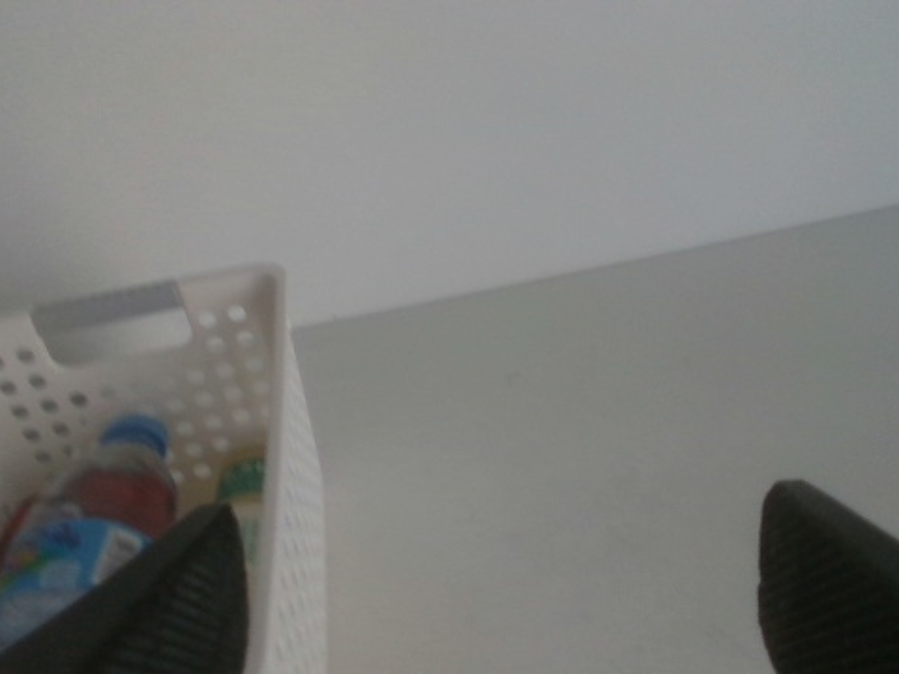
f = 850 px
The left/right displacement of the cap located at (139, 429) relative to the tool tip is 0.18 meters to the left.
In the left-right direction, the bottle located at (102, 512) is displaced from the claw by 0.17 meters to the left.
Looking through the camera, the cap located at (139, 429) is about 0.44 meters away.
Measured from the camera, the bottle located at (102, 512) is 0.37 meters away.
